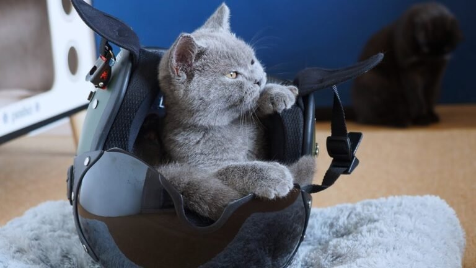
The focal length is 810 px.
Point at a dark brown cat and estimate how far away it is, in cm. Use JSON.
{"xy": [407, 67], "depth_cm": 173.8}
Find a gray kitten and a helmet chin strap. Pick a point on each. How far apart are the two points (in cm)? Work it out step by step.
Gray kitten: at (220, 121), depth ≈ 85.9 cm
Helmet chin strap: at (338, 148), depth ≈ 85.2 cm
Gap across the image ≈ 12.6 cm
Depth gap = 85.9 - 85.2 = 0.7 cm
Total distance = √(gap across the image² + depth gap²) = √(12.6² + 0.7²) = 12.6 cm
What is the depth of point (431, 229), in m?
0.939
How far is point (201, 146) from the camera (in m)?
0.855
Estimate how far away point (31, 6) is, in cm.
137.7
